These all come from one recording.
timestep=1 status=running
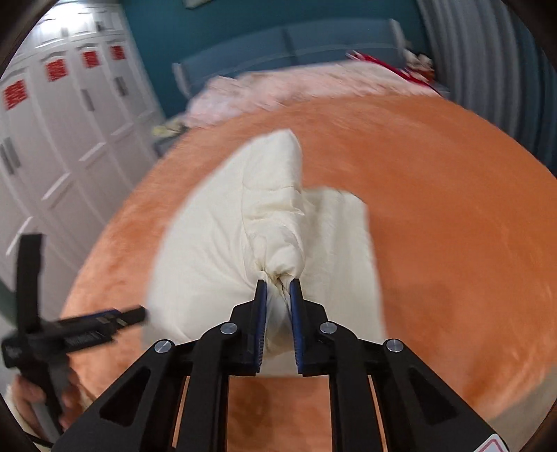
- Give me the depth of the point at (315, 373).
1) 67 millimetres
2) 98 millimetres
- 1) 67 millimetres
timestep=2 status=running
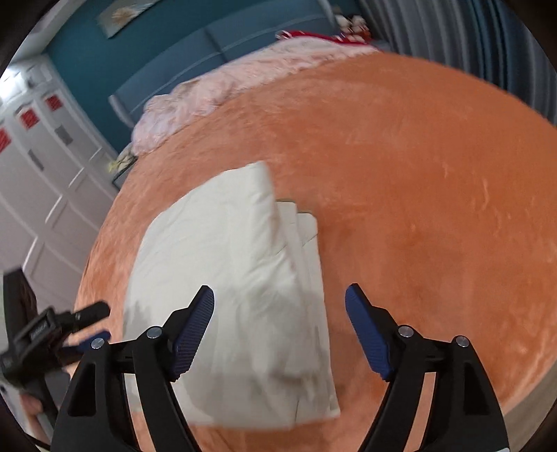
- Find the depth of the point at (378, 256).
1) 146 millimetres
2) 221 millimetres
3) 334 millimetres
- 2) 221 millimetres
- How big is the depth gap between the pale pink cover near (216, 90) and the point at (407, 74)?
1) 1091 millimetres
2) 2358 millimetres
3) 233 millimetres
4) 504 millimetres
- 4) 504 millimetres
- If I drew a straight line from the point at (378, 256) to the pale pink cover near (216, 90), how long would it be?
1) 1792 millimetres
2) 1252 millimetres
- 2) 1252 millimetres
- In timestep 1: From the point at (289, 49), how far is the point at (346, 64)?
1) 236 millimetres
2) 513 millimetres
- 2) 513 millimetres
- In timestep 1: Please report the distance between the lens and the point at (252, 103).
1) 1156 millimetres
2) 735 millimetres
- 1) 1156 millimetres
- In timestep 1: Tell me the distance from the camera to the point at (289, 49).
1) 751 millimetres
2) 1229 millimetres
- 2) 1229 millimetres
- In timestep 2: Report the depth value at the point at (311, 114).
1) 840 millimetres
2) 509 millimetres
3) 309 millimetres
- 2) 509 millimetres
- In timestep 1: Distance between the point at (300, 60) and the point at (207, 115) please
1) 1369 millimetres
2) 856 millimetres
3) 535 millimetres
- 2) 856 millimetres
